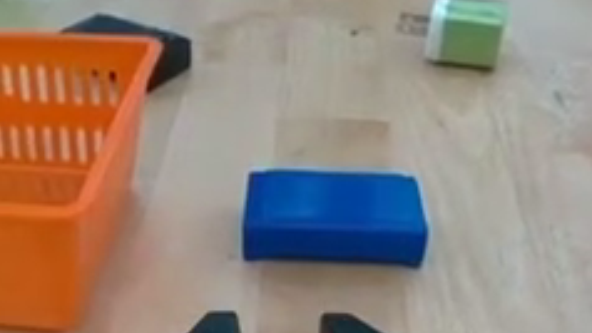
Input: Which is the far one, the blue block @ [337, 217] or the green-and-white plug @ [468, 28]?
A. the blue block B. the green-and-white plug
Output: B.
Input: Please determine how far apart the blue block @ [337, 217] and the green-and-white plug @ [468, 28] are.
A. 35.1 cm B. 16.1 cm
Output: B.
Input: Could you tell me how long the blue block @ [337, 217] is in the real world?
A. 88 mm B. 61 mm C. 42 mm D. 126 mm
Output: B.
